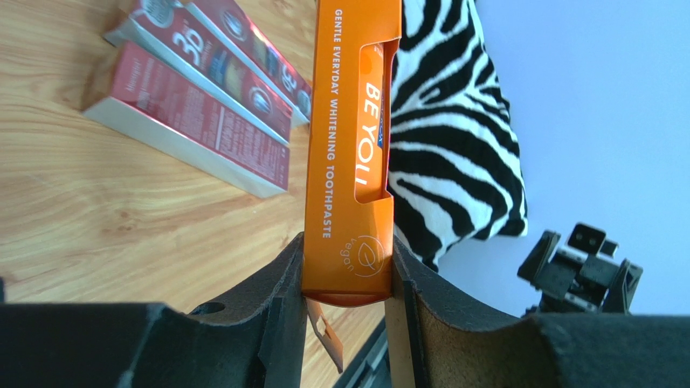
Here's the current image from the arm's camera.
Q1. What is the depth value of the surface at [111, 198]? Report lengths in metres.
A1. About 0.267 m

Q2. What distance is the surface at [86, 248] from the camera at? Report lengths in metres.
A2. About 0.245 m

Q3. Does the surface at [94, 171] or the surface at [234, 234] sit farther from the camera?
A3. The surface at [234, 234]

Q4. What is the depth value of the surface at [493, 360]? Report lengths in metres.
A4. About 0.047 m

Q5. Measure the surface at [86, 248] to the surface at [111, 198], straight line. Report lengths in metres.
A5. About 0.042 m

